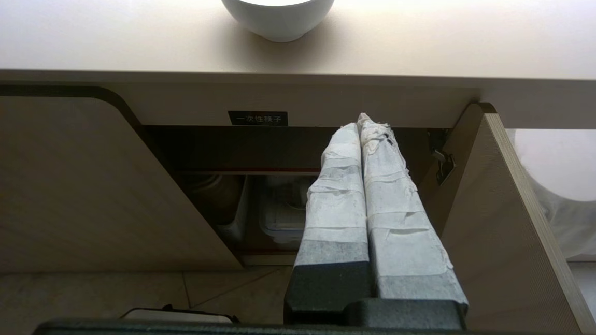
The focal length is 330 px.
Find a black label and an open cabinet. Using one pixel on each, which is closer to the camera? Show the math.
Black label: pixel (257, 118), depth ≈ 40.9 cm
Open cabinet: pixel (77, 179), depth ≈ 51.5 cm
Compare the depths: 40.9 < 51.5
Closer to the camera: black label
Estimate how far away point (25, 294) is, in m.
1.121
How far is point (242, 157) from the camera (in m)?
0.787
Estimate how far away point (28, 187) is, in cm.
53.5
